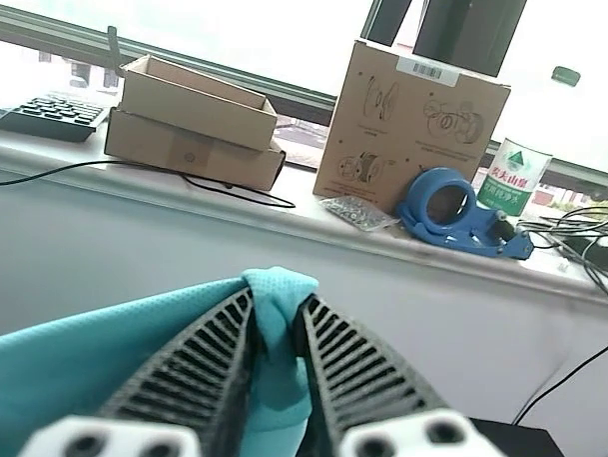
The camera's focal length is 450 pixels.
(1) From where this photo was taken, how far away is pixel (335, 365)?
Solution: 10 centimeters.
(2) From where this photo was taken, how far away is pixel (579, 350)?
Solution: 60 centimeters.
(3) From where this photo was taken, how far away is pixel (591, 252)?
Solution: 62 centimeters.
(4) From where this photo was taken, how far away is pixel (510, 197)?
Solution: 62 centimeters.
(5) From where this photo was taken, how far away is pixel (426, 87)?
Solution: 52 centimeters.
